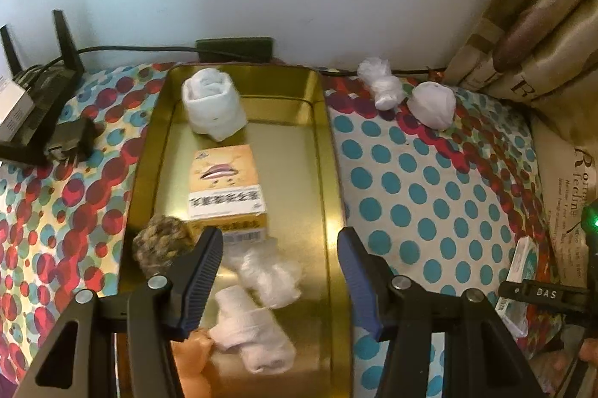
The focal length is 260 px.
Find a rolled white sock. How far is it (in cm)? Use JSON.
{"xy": [213, 108], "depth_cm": 21.1}
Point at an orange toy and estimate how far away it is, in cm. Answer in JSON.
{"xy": [194, 370], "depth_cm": 12.0}
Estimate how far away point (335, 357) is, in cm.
15.7
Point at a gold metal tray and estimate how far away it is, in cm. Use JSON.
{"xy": [328, 165], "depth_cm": 21.3}
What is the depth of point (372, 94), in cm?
29.2
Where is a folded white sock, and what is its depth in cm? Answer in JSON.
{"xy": [256, 334], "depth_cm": 14.0}
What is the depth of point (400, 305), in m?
0.065
